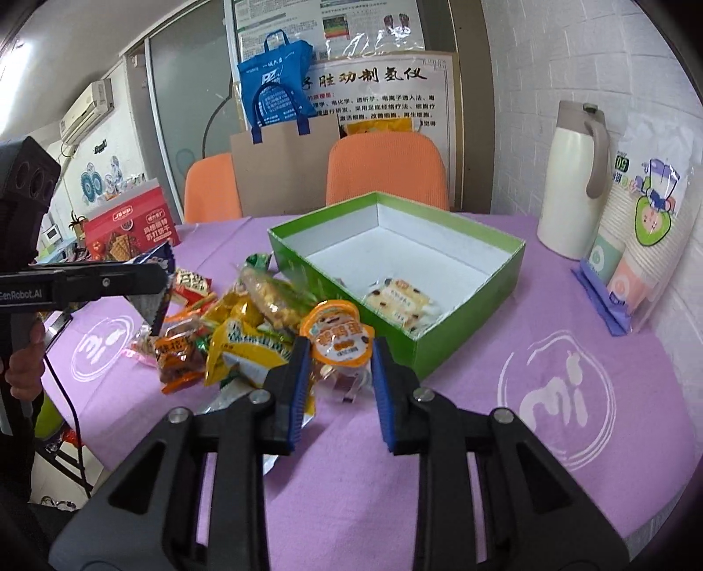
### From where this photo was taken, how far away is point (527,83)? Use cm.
46.5

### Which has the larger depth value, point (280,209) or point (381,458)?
point (280,209)

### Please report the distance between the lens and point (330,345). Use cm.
11.6

